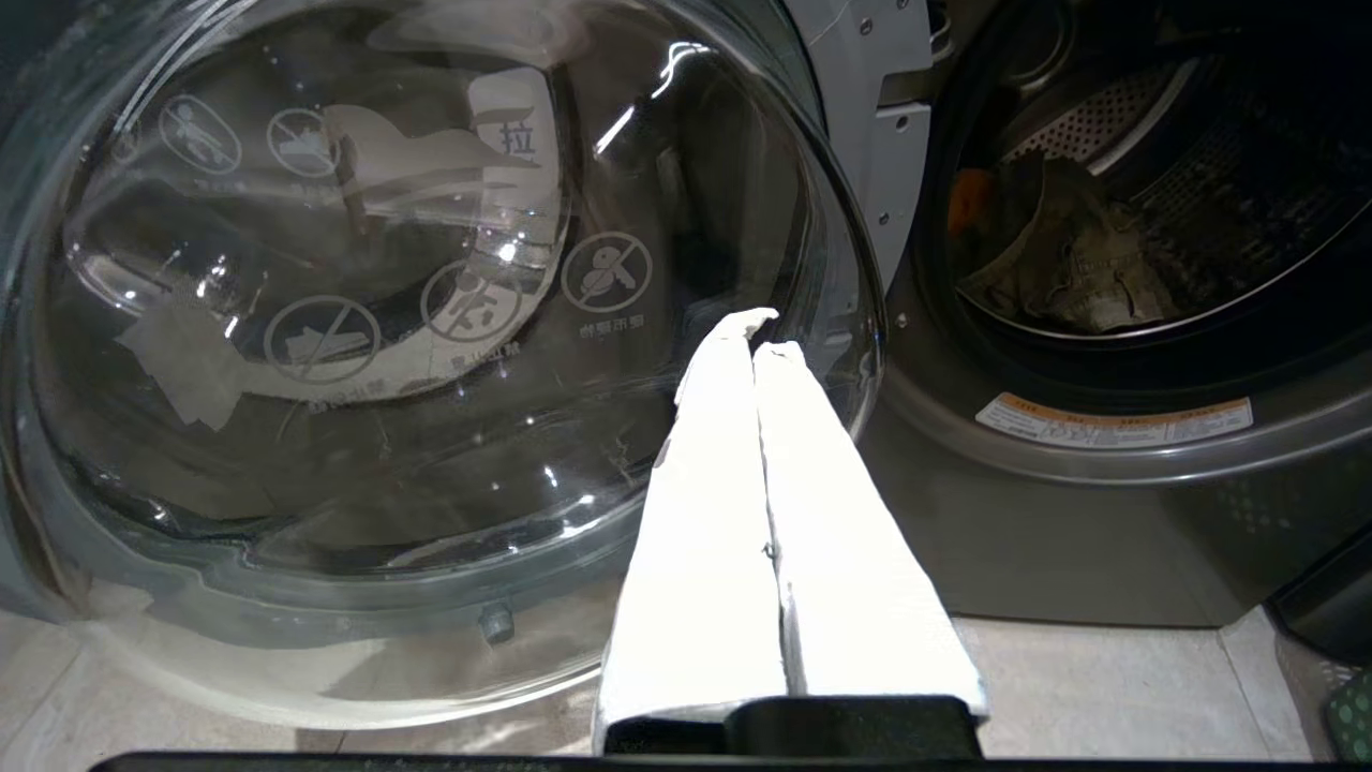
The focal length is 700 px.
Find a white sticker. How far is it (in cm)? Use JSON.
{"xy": [1016, 416], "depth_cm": 64.9}
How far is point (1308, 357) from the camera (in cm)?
58.2
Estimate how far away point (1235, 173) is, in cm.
87.1
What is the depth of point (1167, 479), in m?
0.646
